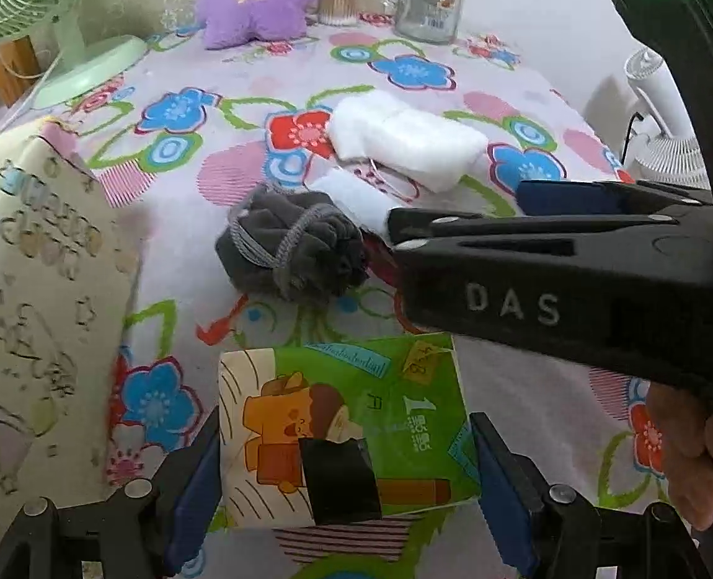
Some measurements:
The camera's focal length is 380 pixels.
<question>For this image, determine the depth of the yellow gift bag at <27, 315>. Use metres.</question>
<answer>0.084</answer>
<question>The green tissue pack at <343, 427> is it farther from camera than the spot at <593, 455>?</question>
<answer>no</answer>
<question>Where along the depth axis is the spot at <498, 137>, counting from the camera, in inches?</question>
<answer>10.5</answer>
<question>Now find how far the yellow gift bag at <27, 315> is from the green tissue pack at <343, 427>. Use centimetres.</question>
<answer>10.2</answer>
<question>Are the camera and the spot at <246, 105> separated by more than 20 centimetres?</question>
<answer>yes</answer>
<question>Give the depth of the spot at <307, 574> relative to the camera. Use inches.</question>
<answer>4.3</answer>
